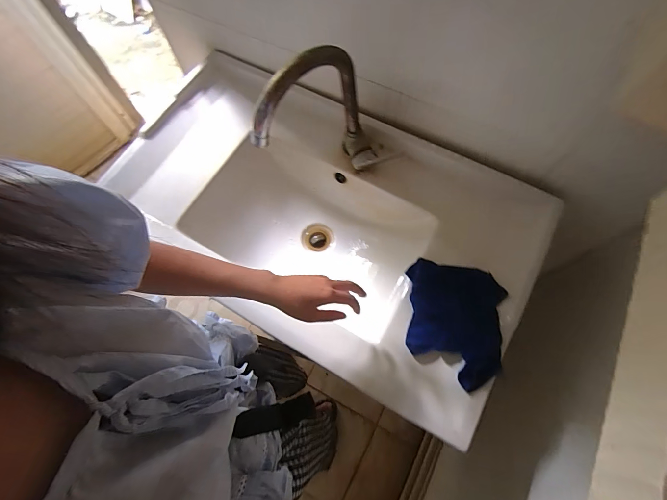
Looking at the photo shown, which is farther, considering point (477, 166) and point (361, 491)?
point (361, 491)

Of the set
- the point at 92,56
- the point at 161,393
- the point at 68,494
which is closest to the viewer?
the point at 68,494

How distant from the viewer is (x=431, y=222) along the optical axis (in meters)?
0.647

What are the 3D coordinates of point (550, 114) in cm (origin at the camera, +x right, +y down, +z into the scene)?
(32.4, -20.3, 50.1)

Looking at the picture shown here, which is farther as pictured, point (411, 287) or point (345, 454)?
point (345, 454)

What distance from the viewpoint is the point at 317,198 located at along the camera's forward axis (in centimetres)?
79.0

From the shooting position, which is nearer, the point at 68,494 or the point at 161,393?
the point at 68,494

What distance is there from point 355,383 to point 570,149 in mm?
499

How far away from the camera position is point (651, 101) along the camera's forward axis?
0.337 m

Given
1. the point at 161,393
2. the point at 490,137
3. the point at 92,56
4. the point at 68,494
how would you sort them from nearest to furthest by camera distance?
1. the point at 68,494
2. the point at 161,393
3. the point at 490,137
4. the point at 92,56

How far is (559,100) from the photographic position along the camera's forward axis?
47.6 centimetres

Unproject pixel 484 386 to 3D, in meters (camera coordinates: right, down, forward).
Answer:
(0.230, 0.209, 0.512)

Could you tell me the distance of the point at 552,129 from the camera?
1.701 ft

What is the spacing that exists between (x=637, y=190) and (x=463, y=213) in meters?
0.251

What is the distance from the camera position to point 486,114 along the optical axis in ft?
1.826

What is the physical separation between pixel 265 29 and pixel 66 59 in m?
1.077

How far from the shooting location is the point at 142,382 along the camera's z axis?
0.214 m

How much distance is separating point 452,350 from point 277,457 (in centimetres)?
30.6

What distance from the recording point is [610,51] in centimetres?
39.5

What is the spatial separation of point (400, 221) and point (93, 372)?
0.594 metres

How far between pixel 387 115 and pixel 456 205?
0.739 ft

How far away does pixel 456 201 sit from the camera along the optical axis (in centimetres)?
63.5

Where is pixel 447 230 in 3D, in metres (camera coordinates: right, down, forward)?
(0.212, -0.037, 0.626)
